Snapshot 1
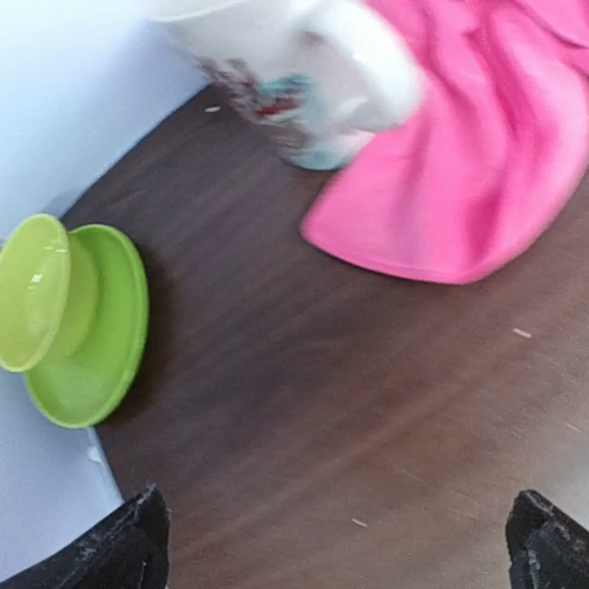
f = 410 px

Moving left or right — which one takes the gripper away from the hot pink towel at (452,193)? left
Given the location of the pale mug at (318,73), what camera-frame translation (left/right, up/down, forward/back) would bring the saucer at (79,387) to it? right by 7.2in, then up by 6.2in, then back by 4.3in
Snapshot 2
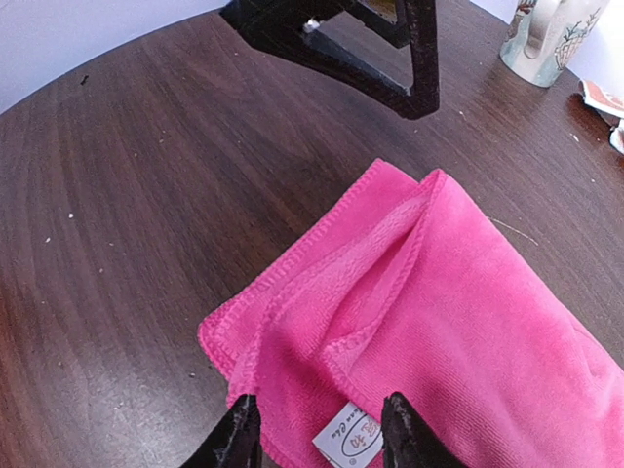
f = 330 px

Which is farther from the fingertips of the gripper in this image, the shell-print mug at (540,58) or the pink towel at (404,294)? the shell-print mug
